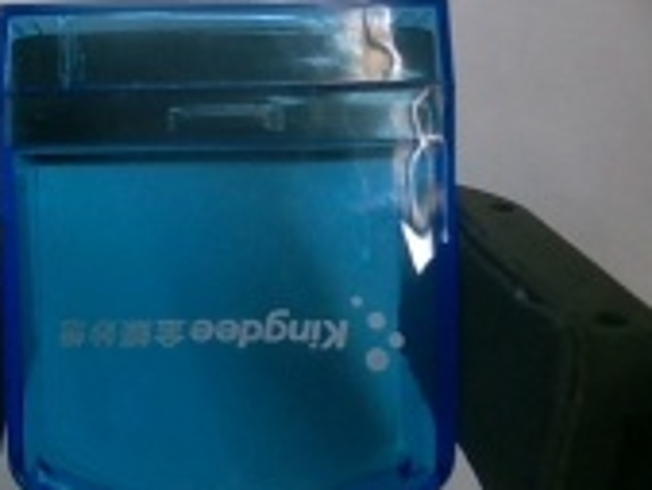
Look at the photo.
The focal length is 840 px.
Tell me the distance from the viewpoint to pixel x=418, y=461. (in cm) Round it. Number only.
9

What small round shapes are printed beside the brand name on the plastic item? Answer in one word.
Dots

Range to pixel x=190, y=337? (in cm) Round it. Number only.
8

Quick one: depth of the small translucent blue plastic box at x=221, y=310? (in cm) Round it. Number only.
8

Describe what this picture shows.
A close-up of a see-through blue plastic container with upside-down Kingdee lettering on it, in front of a dark object and a plain pale background.

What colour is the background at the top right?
It is a pale grey.

